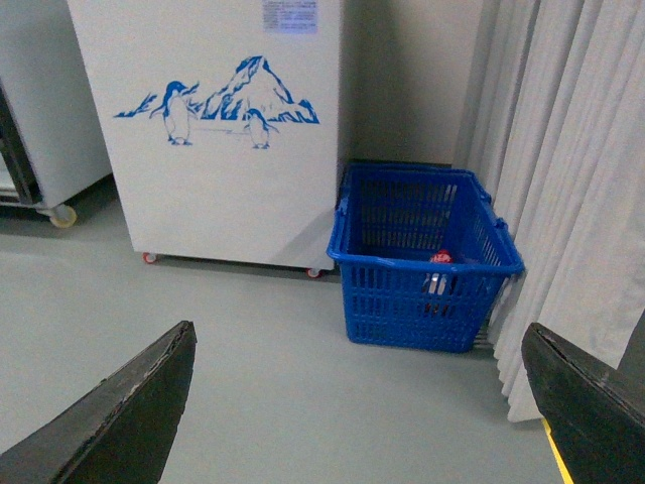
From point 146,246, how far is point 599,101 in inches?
37.41

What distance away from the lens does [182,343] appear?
93 mm

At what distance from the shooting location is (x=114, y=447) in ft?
0.227

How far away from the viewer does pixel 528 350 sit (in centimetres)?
9.8

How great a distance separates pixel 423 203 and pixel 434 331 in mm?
363

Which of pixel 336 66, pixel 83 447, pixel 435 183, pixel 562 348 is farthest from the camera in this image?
pixel 435 183

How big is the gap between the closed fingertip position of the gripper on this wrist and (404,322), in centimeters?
73.3

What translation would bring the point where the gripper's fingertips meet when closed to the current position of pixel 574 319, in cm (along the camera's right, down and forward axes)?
(33.6, 7.6, 44.3)

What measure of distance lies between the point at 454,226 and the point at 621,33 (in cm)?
61.5

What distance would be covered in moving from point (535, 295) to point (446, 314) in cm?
19.3

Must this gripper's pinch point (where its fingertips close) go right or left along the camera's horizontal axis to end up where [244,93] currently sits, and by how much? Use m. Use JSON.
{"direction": "left", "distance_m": 0.159}

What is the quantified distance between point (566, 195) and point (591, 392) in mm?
560

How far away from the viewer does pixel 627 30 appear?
17.19 inches

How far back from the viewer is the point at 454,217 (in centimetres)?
102.5

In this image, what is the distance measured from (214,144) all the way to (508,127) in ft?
1.957

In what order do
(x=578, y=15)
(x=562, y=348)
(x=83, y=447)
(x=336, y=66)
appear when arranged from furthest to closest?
(x=336, y=66)
(x=578, y=15)
(x=562, y=348)
(x=83, y=447)

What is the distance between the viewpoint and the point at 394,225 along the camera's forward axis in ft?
3.517

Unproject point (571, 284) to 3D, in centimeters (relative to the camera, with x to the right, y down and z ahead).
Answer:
(33.7, 5.1, 53.9)

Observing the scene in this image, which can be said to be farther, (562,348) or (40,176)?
(40,176)

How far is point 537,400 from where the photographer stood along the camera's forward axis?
0.310ft

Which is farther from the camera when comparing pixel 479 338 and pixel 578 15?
pixel 479 338

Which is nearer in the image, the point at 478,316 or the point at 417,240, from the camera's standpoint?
the point at 478,316

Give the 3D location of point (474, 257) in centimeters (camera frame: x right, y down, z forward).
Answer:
(32.9, 2.3, 87.0)

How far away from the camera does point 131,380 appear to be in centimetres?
7.7

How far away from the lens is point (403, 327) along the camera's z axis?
0.815m

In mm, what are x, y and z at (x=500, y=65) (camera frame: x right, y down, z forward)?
(376, -385, 842)

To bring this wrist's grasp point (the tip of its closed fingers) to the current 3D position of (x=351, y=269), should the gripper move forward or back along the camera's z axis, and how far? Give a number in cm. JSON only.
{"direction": "forward", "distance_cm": 63.7}
